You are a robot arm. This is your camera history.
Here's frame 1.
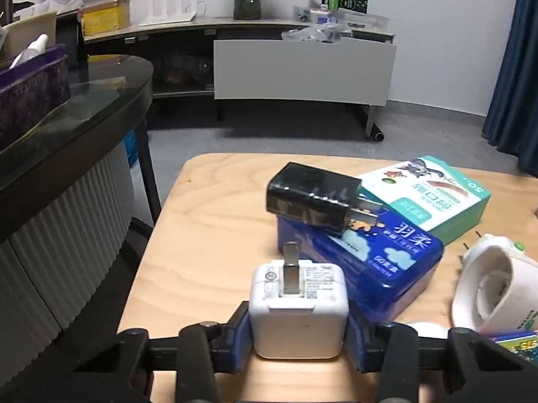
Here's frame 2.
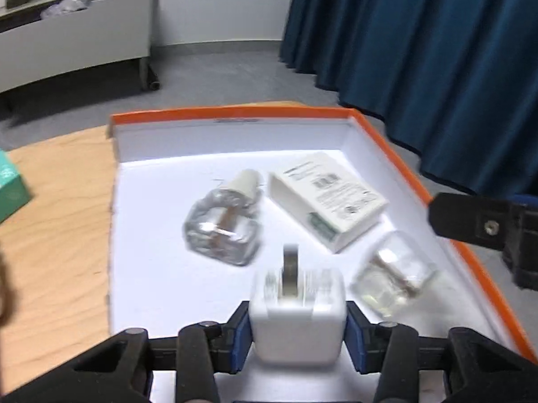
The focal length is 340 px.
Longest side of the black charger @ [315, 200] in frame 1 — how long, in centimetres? My estimate is 6.7 centimeters.
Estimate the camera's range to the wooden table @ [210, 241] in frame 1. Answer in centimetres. That's 22.7 centimeters.
